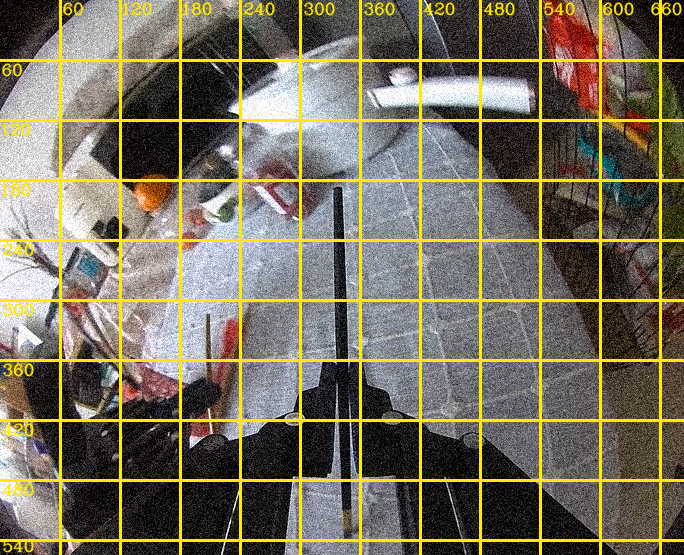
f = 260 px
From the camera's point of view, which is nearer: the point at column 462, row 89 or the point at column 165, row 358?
the point at column 462, row 89
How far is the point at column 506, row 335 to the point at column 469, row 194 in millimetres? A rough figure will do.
about 163 mm
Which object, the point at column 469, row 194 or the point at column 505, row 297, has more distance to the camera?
the point at column 469, row 194
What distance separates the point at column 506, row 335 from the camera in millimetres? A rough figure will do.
about 179 mm
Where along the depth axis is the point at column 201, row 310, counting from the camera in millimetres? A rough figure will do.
about 376 mm
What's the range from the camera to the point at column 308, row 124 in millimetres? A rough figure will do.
about 280 mm
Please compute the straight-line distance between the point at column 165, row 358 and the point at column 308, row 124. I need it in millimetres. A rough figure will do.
about 430 mm
